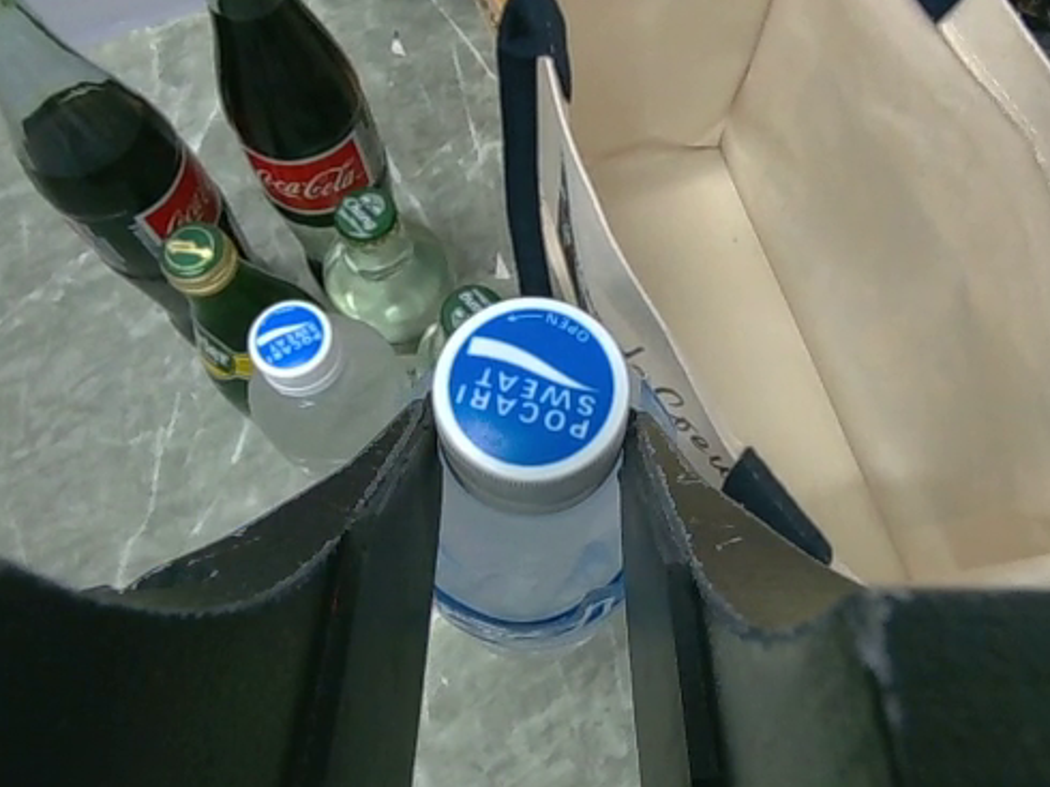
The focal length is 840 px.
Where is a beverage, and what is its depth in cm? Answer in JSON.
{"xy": [328, 384], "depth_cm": 31.3}
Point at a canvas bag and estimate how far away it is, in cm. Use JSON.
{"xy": [834, 206], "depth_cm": 45.9}
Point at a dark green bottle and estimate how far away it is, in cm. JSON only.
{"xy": [228, 292], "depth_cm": 35.2}
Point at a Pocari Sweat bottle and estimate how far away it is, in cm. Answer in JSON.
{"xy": [528, 382], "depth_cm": 12.4}
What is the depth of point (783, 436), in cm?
50.0
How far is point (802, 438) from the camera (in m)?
0.500
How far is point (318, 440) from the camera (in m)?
0.335
